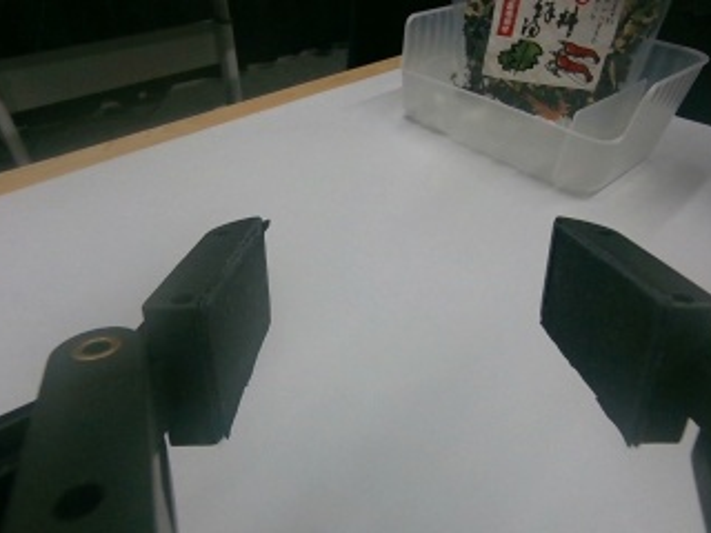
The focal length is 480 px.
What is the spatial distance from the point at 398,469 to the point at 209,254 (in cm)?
15.8

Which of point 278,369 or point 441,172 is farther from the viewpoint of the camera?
point 441,172

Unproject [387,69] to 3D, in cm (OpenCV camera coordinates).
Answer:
(4.2, -25.5, 62.2)

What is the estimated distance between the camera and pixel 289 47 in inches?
97.96

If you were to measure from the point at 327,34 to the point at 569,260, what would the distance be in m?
2.800

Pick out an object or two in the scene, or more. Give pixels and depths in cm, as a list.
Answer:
- tub (574,145): 36.5 cm
- bag (552,45): 38.9 cm

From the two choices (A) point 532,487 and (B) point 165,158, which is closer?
(A) point 532,487

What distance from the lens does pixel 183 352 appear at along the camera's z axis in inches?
2.96

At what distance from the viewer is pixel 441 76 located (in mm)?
486

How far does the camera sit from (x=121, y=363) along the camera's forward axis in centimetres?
6.8

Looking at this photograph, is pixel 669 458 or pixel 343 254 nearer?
pixel 669 458

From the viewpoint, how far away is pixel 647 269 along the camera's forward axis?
0.267 ft

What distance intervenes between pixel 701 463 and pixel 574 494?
0.502 ft

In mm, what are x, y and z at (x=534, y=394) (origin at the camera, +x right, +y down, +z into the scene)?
(91, 65, 242)

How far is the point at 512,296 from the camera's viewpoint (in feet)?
0.974

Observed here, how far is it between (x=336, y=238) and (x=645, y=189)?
27.2 cm

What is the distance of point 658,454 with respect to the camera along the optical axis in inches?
8.57

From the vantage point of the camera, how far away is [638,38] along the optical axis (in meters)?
0.352
